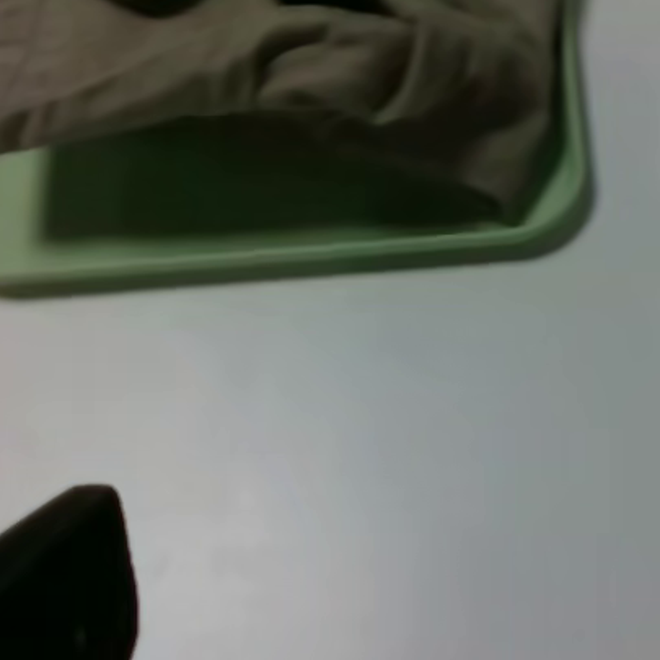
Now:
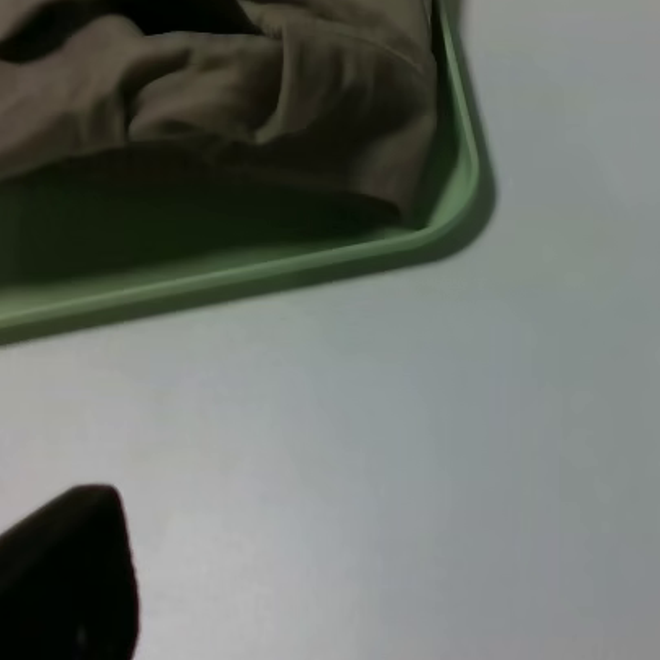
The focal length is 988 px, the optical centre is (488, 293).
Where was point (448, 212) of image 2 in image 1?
[547, 213]
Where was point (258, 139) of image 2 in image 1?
[377, 120]
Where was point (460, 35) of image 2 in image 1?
[578, 38]
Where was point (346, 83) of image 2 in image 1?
[469, 75]
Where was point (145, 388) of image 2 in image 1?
[234, 348]
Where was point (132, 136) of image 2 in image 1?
[260, 103]
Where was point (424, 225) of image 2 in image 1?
[521, 223]
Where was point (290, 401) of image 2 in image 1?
[373, 380]
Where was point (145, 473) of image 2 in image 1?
[226, 431]
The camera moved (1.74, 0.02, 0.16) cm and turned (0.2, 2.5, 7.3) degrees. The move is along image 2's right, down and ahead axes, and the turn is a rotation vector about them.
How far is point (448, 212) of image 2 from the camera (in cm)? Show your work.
Same point in image 1: (547, 213)
Lens distortion: small
Corrected for the turn = (547, 213) rotated by (-0.2, -2.5, -7.3) degrees = (494, 212)
Shift in x = 494 - 448 = 46 px
Pixels from centre = 494 - 488 = 6 px
Depth = (focal length · move right - pixels from centre · move ahead) / shift = (988 · 1.74 - 6 · 0.16) / 46 = (1719.12 - 0.96) / 46 = 1718.16 / 46 = 37.4 cm
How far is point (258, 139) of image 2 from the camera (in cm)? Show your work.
Same point in image 1: (377, 120)
Lens distortion: small
Corrected for the turn = (377, 120) rotated by (-0.2, -2.5, -7.3) degrees = (312, 141)
Shift in x = 312 - 258 = 54 px
Pixels from centre = 312 - 488 = -176 px
Depth = (focal length · move right - pixels from centre · move ahead) / shift = (988 · 1.74 - (-176) · 0.16) / 54 = (1719.12 - (-28.16)) / 54 = 1747.28 / 54 = 32.4 cm
